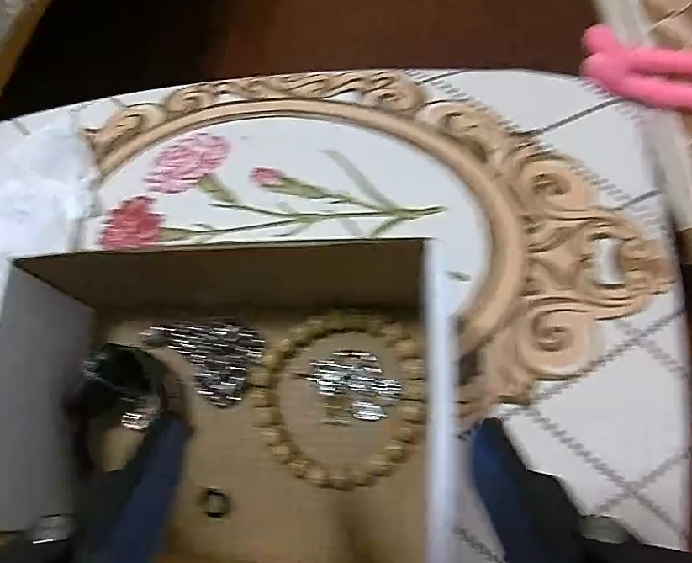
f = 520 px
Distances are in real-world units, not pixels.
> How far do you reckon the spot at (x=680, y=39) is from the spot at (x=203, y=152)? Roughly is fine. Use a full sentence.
A straight line from the spot at (x=680, y=39) to the spot at (x=203, y=152) would be 25 inches long.
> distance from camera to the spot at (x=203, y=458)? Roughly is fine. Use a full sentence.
The z-distance from the camera to the spot at (x=203, y=458) is 9 inches.
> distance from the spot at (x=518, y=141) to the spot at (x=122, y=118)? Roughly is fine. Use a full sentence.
The vector from the spot at (x=518, y=141) to the spot at (x=122, y=118) has a length of 9 inches.
